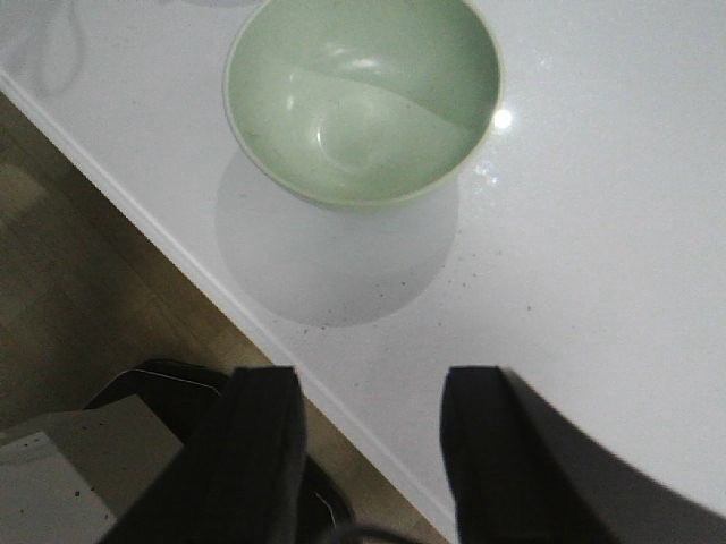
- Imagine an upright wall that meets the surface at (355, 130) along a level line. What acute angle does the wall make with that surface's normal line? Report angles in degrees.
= 6
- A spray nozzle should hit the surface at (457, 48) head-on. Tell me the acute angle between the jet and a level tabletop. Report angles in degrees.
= 25
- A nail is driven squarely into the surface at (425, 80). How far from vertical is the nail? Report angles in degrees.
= 45
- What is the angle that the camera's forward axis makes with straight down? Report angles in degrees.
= 16
